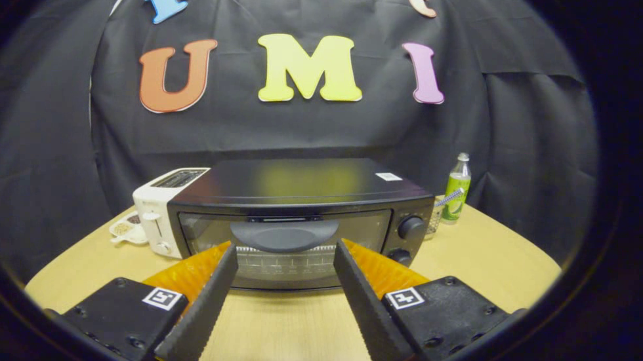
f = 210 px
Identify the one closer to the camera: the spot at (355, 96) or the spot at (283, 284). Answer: spot at (283, 284)
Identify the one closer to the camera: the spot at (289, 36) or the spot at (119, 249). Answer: spot at (119, 249)
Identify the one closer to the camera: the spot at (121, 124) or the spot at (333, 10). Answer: spot at (121, 124)
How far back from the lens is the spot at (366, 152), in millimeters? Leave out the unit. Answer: 665
